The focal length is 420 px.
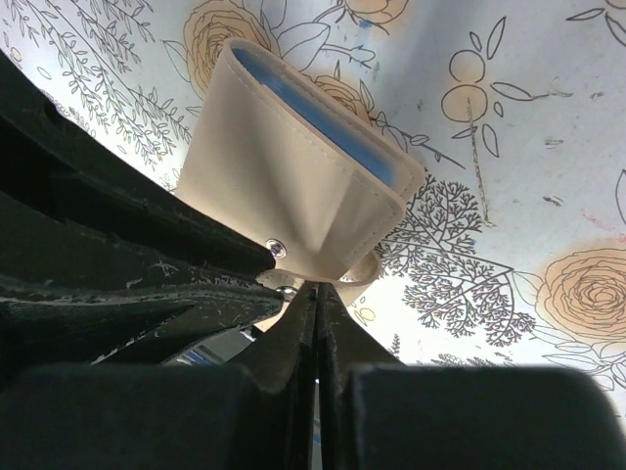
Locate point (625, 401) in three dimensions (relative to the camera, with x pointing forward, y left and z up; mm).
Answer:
(152, -116, -62)

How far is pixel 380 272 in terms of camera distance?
17.0cm

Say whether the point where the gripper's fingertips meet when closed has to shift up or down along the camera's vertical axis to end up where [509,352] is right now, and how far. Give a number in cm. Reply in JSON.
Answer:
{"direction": "down", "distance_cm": 2.6}

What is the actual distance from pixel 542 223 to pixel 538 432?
0.115 meters

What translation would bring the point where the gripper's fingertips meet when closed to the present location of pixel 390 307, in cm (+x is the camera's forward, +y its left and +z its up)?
(3.1, -3.2, -1.1)

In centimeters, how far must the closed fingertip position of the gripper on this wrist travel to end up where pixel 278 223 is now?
2.8

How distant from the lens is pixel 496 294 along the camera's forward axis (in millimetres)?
152

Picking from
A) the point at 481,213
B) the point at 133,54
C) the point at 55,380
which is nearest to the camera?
the point at 55,380

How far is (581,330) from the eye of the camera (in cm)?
14.4

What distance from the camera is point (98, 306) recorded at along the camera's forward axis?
10.3 cm

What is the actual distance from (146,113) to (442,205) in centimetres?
12.7

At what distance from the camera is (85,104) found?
0.195 metres

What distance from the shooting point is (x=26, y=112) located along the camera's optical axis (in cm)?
8.6

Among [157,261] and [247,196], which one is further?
[247,196]

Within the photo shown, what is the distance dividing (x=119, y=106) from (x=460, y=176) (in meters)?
0.145

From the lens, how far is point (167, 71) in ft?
0.533

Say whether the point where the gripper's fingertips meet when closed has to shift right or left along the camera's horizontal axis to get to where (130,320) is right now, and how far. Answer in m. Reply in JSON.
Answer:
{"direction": "left", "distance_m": 0.049}

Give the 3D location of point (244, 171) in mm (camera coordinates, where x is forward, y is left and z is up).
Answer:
(150, 24, 22)

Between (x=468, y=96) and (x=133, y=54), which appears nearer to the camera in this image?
(x=468, y=96)

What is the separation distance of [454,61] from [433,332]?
0.109 metres

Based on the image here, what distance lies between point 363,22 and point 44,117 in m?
0.085

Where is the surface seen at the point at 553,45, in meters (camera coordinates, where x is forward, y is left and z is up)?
(0.103, -0.059, 0.047)

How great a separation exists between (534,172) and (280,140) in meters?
0.077

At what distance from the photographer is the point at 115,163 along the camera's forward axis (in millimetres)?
108

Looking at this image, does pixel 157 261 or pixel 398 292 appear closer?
pixel 157 261

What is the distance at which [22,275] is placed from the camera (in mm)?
67

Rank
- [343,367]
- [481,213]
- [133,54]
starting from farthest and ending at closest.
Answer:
1. [133,54]
2. [481,213]
3. [343,367]
